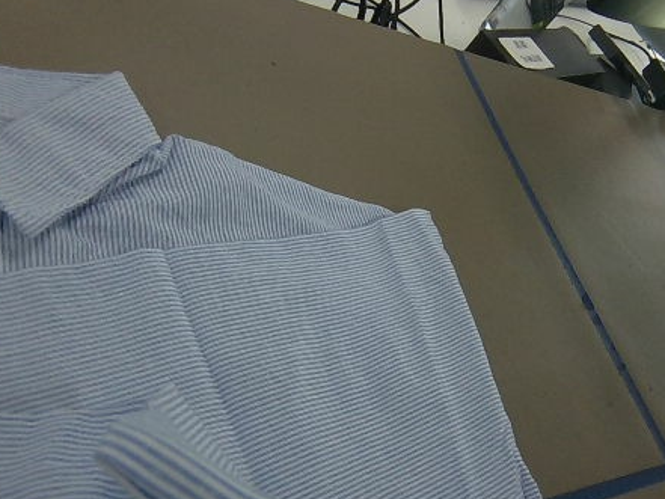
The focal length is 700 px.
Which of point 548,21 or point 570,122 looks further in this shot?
point 548,21

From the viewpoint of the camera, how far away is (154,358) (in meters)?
0.305

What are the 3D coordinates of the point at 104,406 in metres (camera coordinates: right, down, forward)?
(-0.091, 0.063, 0.282)

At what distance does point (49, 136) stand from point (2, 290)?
3.48 inches

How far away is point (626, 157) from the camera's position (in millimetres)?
710

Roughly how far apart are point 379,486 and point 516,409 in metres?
0.121

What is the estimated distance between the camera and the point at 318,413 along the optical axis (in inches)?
13.00

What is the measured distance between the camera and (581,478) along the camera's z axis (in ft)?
1.306

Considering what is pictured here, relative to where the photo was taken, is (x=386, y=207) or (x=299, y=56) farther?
(x=299, y=56)

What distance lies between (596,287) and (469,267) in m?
0.133

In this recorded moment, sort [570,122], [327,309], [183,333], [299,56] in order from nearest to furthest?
[183,333], [327,309], [299,56], [570,122]

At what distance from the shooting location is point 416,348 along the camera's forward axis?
1.278ft

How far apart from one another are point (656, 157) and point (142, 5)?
0.565m

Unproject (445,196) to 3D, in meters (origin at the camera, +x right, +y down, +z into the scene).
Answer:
(0.080, -0.037, 0.498)

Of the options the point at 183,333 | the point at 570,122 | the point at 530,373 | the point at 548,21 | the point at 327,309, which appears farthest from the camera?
the point at 548,21

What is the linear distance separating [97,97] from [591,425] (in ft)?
1.137

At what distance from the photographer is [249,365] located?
0.327 meters

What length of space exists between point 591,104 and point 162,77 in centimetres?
49.9

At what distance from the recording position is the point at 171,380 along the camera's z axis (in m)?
0.302

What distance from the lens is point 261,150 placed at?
16.72 inches

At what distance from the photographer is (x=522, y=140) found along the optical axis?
2.001 ft

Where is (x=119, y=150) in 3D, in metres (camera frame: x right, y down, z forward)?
(-0.106, -0.049, 0.359)

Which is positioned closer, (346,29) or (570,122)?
(346,29)
